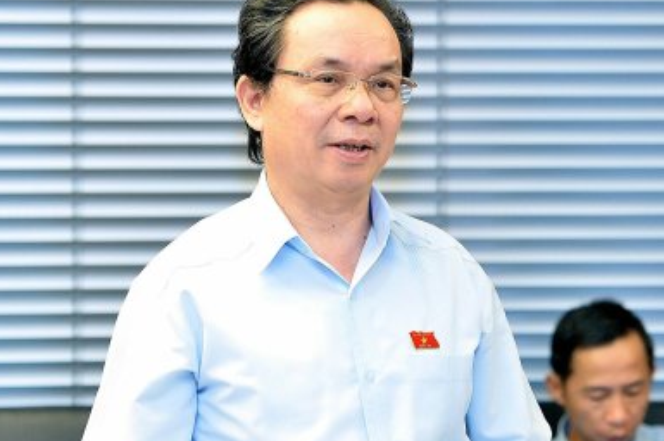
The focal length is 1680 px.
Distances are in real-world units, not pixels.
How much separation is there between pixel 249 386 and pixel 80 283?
1796mm

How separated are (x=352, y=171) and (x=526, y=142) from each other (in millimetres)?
1816

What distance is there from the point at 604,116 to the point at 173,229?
1.11m

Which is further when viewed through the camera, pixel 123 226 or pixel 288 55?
pixel 123 226

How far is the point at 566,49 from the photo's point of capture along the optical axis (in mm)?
4196

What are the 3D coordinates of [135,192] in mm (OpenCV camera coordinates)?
(-475, -68, 4102)

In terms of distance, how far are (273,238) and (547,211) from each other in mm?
1816

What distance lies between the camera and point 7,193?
4.09 meters

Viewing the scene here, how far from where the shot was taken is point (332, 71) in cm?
242

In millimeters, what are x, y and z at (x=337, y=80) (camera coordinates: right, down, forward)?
(8, -201, 2424)

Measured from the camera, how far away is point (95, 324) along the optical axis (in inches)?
162

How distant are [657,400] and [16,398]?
5.18 feet

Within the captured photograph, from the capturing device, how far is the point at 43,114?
13.4ft

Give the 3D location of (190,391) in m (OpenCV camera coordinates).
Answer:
(-0.20, 0.24, 2.40)

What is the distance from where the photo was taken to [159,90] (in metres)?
4.11

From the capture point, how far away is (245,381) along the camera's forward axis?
7.81 feet

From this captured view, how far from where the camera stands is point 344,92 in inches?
95.0

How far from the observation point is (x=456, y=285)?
8.49 ft

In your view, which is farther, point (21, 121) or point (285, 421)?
point (21, 121)

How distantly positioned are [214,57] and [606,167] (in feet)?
3.31

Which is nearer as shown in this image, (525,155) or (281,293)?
(281,293)
